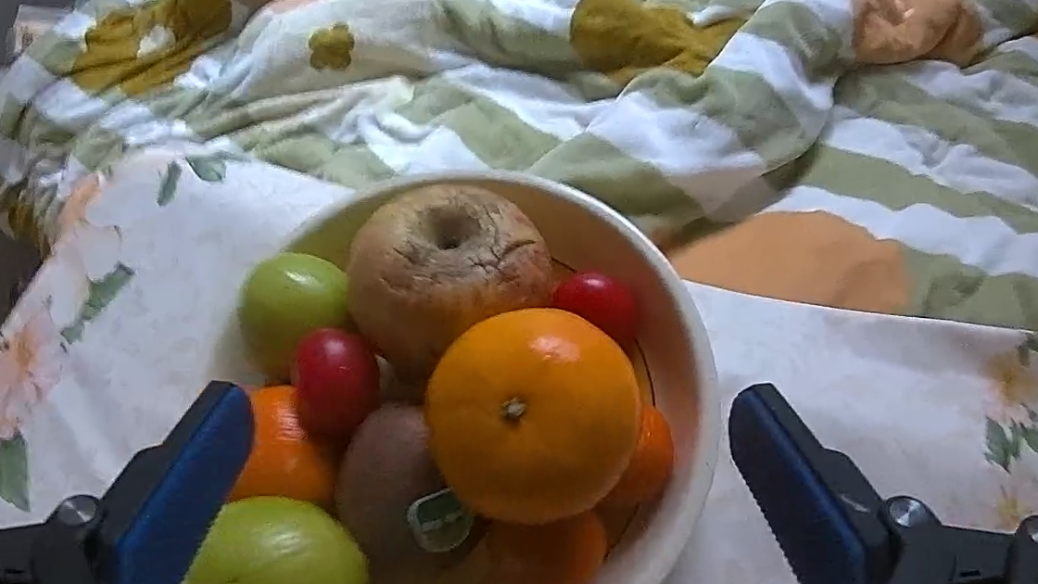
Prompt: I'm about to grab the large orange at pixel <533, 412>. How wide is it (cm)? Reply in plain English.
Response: The physical width of the large orange at pixel <533, 412> comes out to 5.7 cm.

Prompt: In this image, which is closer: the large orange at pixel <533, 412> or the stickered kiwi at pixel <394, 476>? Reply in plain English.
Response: The large orange at pixel <533, 412> and the stickered kiwi at pixel <394, 476> differ in depth, and the closer of them is the large orange.

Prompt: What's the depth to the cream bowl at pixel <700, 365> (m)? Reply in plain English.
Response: The estimated depth of the cream bowl at pixel <700, 365> from the camera is 0.171 m.

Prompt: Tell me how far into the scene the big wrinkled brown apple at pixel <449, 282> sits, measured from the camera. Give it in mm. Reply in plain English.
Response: The big wrinkled brown apple at pixel <449, 282> has a depth from the camera of 173 mm.

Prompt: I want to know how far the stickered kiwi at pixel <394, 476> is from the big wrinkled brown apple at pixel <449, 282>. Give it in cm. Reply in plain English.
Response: The distance of the stickered kiwi at pixel <394, 476> from the big wrinkled brown apple at pixel <449, 282> is about 6.2 cm.

